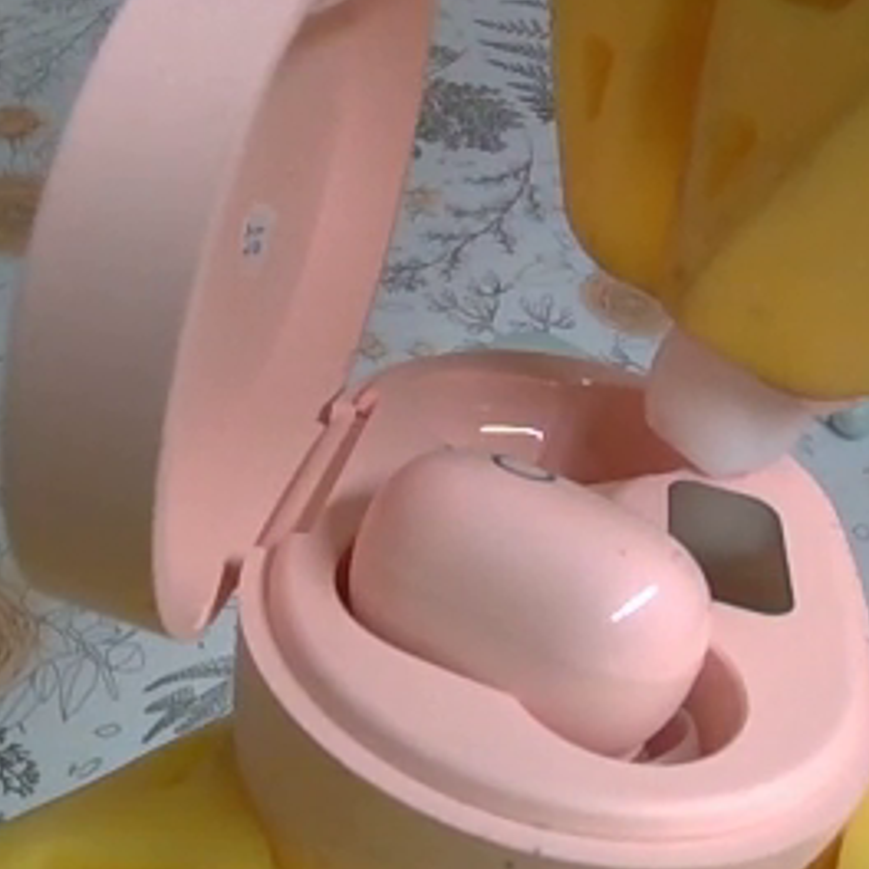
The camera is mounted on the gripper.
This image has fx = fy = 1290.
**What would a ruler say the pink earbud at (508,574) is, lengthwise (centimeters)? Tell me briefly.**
around 2.0 cm

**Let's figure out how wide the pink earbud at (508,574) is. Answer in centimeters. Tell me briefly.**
1.2 cm wide.

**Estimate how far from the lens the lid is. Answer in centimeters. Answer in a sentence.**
It's roughly 5.4 cm from the lens.

